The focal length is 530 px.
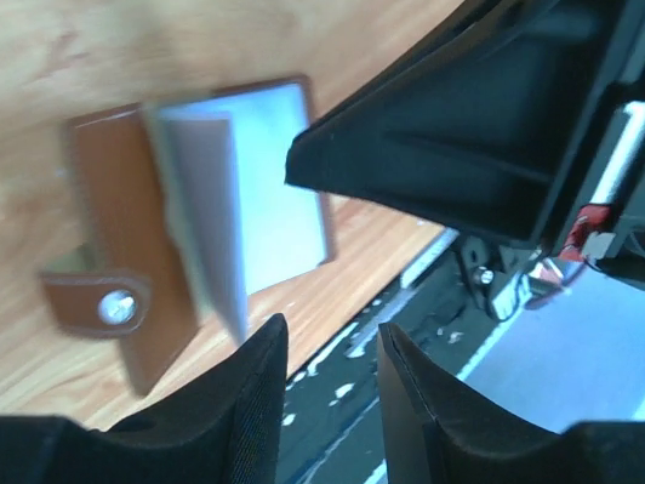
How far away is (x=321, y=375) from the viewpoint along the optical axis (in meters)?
0.33

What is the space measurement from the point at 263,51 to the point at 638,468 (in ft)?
0.84

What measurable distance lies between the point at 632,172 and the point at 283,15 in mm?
189

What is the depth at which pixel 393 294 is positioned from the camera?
356 millimetres

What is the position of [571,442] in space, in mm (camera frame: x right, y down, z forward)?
(16, 13, 33)

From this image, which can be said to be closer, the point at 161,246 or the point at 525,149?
the point at 525,149

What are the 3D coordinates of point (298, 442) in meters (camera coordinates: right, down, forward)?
(-0.015, 0.127, 0.329)

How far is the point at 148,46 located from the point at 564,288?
1.388 feet

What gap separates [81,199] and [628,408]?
747mm

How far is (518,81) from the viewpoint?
13.5cm

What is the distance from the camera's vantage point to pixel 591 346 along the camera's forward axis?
571mm

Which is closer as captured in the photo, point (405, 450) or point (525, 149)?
point (405, 450)

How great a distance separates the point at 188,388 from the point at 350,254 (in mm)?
234

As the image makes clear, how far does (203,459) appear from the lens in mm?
53

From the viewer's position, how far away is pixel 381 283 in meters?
0.34

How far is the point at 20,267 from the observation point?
0.21 m

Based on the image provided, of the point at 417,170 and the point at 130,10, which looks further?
the point at 130,10

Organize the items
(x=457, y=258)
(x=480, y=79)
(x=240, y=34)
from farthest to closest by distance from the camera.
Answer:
(x=457, y=258) > (x=240, y=34) > (x=480, y=79)

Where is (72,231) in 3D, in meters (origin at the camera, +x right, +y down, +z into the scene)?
(-0.105, -0.004, 0.222)

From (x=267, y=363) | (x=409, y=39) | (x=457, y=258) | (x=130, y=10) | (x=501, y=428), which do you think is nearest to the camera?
(x=501, y=428)

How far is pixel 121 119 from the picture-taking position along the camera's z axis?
222mm

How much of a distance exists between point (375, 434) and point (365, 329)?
83 millimetres

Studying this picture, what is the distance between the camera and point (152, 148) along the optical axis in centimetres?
23.0
